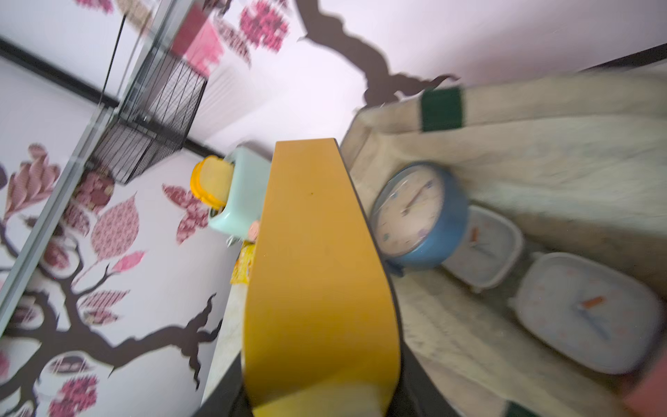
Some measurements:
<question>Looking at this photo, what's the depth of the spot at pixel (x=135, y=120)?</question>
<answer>574 mm</answer>
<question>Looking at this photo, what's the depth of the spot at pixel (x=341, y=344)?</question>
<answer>60 mm</answer>
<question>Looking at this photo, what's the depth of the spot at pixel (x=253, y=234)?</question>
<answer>552 mm</answer>
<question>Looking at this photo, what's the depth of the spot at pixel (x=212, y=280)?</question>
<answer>758 mm</answer>
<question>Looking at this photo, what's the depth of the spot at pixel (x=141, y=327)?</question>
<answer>618 mm</answer>
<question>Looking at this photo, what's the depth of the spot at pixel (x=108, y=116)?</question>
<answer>567 mm</answer>
